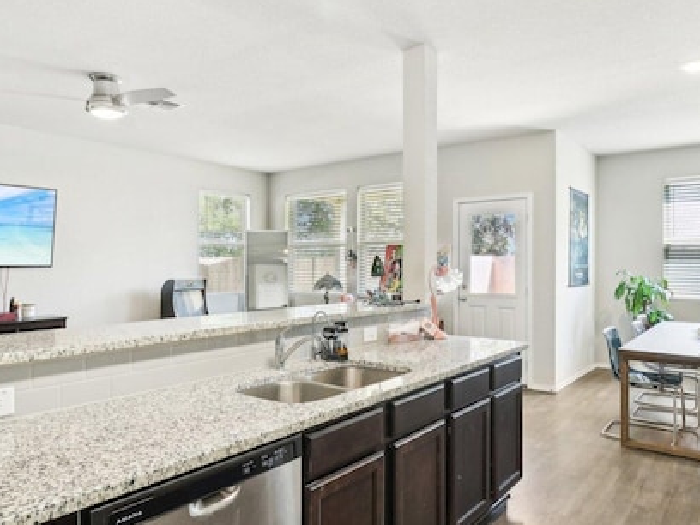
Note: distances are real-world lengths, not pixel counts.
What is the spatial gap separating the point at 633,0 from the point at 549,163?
275cm

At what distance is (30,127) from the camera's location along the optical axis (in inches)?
207

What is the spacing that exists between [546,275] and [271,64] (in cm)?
349

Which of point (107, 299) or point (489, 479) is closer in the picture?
point (489, 479)

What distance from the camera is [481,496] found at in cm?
259

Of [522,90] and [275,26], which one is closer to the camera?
[275,26]

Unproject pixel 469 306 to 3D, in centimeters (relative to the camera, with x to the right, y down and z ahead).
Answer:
(137, 51, 597)

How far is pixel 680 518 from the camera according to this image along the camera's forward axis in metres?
2.75

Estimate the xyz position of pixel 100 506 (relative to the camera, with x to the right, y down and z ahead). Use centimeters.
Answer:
(-54, 53, 113)

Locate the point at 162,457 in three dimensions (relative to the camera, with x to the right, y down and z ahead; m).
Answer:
(-0.46, 0.48, 1.28)

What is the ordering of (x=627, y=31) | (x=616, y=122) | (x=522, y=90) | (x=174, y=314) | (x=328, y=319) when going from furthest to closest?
(x=174, y=314) > (x=616, y=122) > (x=522, y=90) > (x=627, y=31) > (x=328, y=319)

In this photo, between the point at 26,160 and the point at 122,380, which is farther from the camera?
the point at 26,160

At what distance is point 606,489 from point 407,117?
262cm

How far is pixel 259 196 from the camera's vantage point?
25.9ft

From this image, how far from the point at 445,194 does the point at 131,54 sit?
12.5ft

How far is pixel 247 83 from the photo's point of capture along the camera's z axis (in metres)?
4.02

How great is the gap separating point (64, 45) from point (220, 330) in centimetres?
238

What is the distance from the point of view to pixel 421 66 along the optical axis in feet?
11.0

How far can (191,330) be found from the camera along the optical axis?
79.8 inches

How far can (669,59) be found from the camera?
351 cm

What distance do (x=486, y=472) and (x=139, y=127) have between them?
14.9ft

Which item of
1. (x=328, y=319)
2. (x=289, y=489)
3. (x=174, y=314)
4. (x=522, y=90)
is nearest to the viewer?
(x=289, y=489)

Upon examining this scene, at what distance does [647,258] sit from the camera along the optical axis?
6252mm
